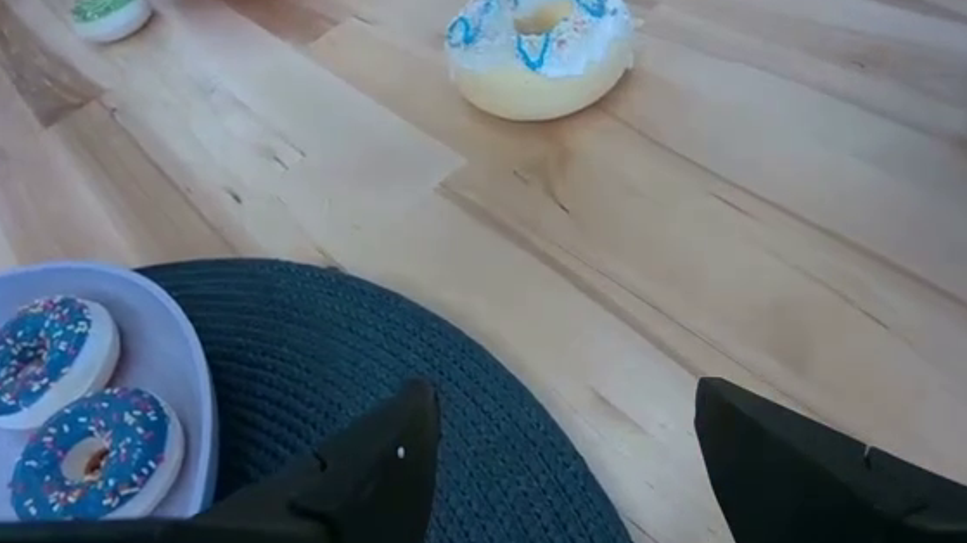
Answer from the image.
Question: In the camera view, is neither 'the gripper is left of the small blue-iced donut at pixel x=96, y=469' nor 'the small blue-iced donut at pixel x=96, y=469 is right of the gripper' false?
Answer: No

Question: A crop window is centered on the larger cream donut at pixel x=538, y=40. To re-center it on the small blue-iced donut at pixel x=96, y=469, which way should it slide, right or left?
Answer: Left

